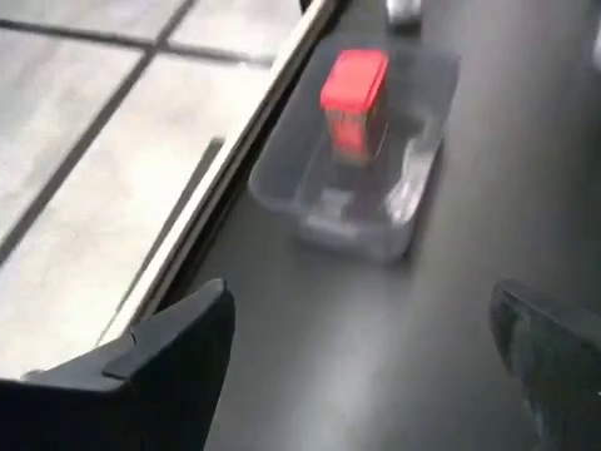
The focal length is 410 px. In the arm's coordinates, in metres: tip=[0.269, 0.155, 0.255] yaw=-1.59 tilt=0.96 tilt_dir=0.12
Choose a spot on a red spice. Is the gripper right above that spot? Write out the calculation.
Red spice: pixel (354, 90)
Where the gripper would land: (403, 430)
Offset right in the picture ≈ -0.009 m
Offset up in the picture ≈ 0.255 m
Picture right, in the arm's axes = (cos(yaw), sin(yaw)) = (cos(-1.59), sin(-1.59)) = (-0.019, -1.000)
Picture up, in the arm's axes = (-sin(yaw), cos(yaw)) = (1.000, -0.019)
Move = offset right * picture right + offset up * picture up = -0.009 * (-0.019, -1.000) + 0.255 * (1.000, -0.019) = (0.255, 0.004) m
New position = tip + move = (0.269, 0.155) + (0.255, 0.004) = (0.524, 0.159) m
Length of the move = sqrt(0.255^2 + 0.004^2) = 0.255 m
Lined up (within 0.02 m)? 0.255 >= 0.02, so no
